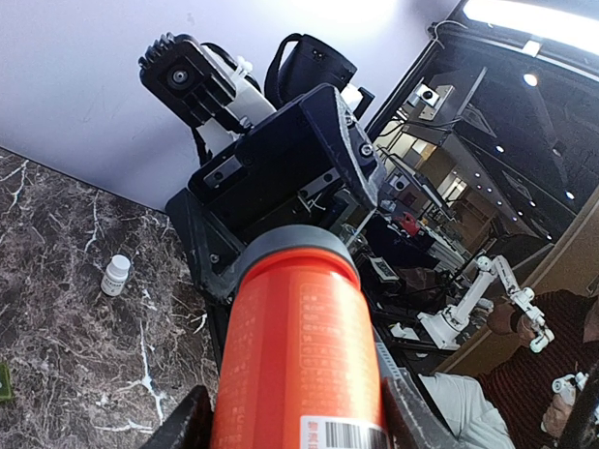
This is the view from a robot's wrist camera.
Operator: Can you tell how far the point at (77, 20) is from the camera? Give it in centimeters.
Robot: About 46.2 centimeters
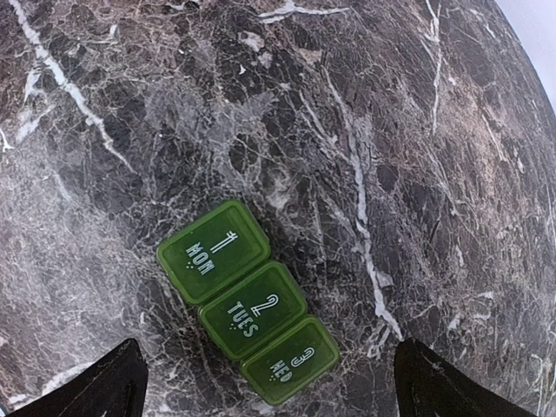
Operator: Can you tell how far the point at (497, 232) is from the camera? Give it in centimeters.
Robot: About 18.8 centimeters
